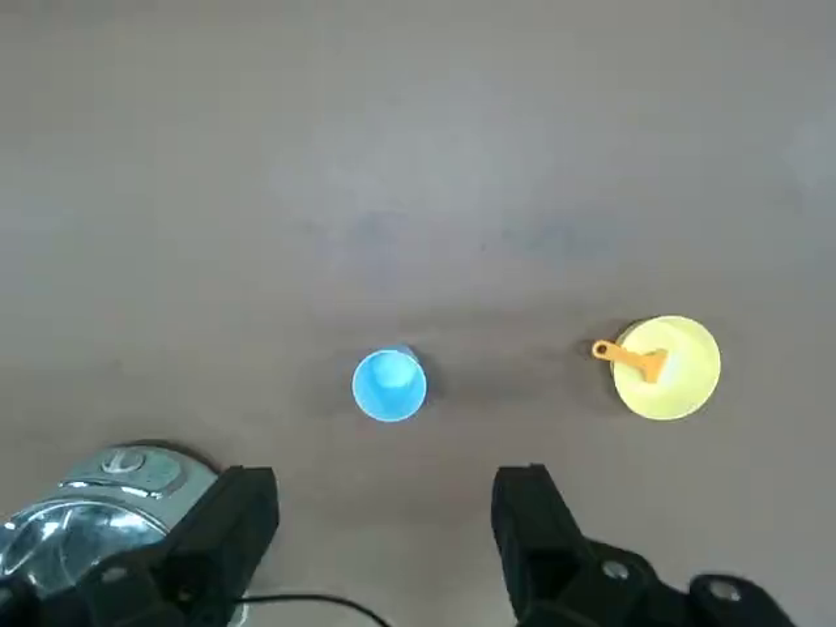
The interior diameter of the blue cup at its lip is 6.7 centimetres.
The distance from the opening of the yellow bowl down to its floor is 4.2 centimetres.
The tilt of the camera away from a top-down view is 8 deg.
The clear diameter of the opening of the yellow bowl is 11.0 centimetres.
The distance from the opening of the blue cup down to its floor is 7.2 centimetres.
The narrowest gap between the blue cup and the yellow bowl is 20.6 centimetres.
